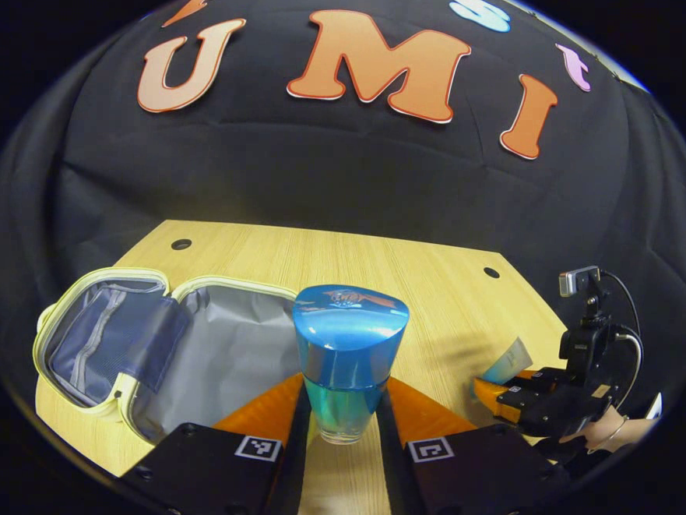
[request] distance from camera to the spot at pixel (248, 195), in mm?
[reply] It's roughly 587 millimeters from the lens.
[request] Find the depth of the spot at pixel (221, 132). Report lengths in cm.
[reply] Its depth is about 46.2 centimeters.
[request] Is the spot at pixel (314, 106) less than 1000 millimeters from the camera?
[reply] Yes
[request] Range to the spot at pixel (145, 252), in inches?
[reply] Close to 19.8 inches.
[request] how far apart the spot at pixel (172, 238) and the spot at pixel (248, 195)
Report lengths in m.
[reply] Best guess: 0.256 meters.
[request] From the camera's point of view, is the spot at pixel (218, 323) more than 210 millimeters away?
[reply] Yes
